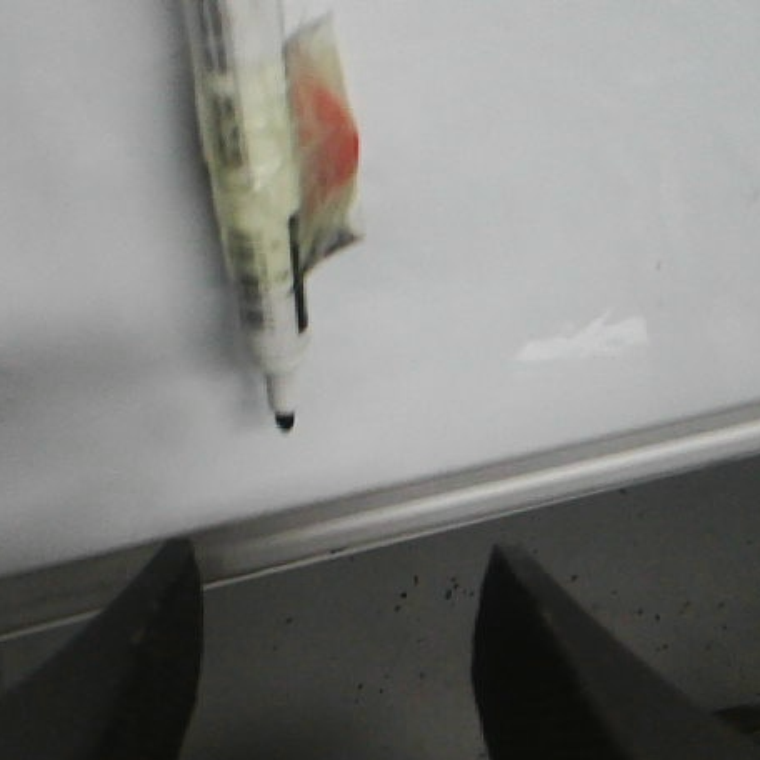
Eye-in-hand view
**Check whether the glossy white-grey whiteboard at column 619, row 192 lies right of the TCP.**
yes

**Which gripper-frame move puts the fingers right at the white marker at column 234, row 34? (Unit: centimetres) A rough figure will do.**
2 cm left / 7 cm up / 4 cm forward

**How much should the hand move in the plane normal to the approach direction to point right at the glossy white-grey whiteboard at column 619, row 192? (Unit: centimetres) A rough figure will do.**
6 cm right / 4 cm up

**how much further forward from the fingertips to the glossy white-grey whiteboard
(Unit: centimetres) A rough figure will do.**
9 cm

